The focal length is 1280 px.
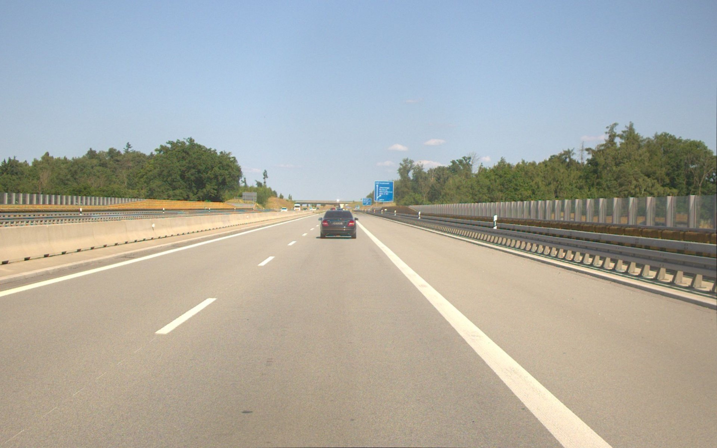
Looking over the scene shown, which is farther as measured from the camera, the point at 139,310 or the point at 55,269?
the point at 55,269

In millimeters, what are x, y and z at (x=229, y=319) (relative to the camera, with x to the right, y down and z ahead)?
(-1726, 1347, 17382)

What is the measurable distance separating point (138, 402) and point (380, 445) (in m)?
2.61

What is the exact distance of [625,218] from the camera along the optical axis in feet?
118

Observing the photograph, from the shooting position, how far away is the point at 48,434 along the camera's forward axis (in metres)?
8.65

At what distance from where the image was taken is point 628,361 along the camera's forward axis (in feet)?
41.7

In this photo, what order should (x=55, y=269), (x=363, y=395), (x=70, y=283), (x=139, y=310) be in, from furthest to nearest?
1. (x=55, y=269)
2. (x=70, y=283)
3. (x=139, y=310)
4. (x=363, y=395)

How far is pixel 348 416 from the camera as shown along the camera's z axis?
371 inches

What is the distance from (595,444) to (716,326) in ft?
28.3

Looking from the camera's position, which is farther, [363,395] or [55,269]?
[55,269]

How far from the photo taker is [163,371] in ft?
38.7

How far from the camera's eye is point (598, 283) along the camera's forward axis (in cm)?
2535

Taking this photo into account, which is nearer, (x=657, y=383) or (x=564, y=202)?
(x=657, y=383)

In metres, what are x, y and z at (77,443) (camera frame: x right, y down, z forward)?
(-1.82, 1.45, 8.33)

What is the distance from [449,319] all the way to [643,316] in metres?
2.77

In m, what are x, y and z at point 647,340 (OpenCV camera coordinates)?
(3.34, 1.38, 14.68)

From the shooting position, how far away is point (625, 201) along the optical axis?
118ft

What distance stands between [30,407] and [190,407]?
121 centimetres

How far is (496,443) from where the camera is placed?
8.40m

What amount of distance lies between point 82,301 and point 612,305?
838cm

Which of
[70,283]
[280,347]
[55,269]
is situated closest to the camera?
[280,347]

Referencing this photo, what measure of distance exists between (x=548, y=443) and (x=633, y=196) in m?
28.6

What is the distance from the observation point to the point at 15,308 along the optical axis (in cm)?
1905
